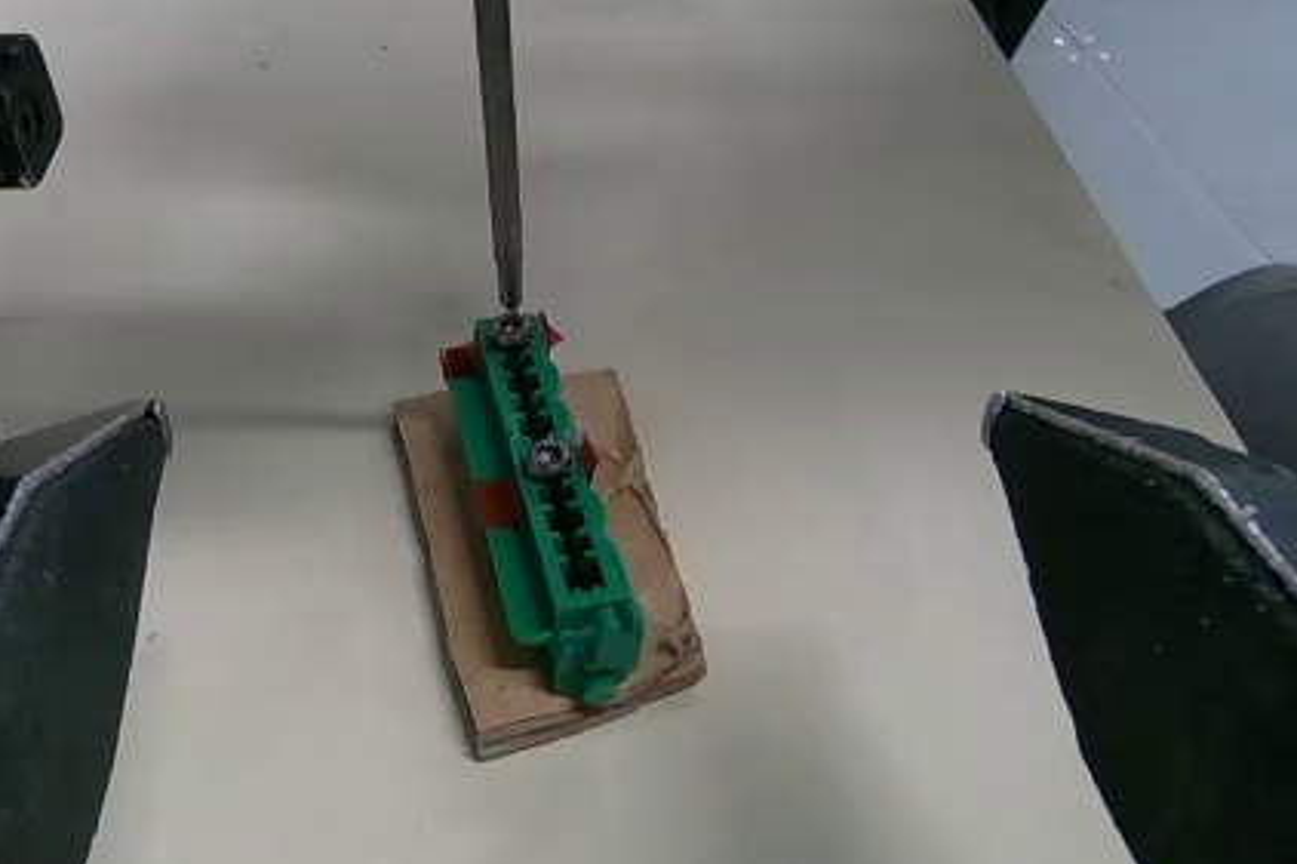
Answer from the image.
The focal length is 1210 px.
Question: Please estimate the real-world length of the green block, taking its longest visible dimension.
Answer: 0.047 m

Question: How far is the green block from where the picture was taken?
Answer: 0.123 m

